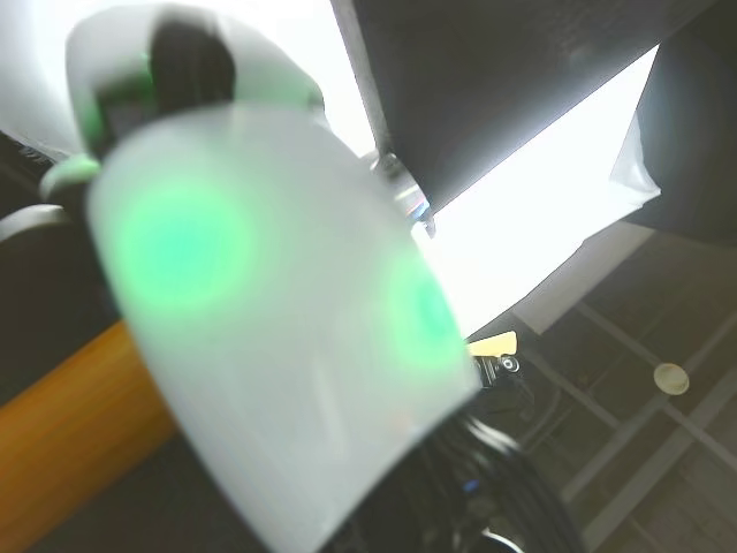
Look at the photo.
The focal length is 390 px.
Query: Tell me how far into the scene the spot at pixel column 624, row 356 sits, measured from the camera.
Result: roughly 1.908 meters
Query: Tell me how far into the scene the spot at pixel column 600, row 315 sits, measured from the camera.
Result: roughly 1.983 meters
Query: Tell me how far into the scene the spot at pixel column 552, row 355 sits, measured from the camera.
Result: roughly 1.988 meters
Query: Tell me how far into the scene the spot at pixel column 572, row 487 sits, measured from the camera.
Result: roughly 1.797 meters
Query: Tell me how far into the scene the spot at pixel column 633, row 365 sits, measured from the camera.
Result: roughly 1.885 meters
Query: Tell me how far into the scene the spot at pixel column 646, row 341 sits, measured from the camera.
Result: roughly 1.899 meters
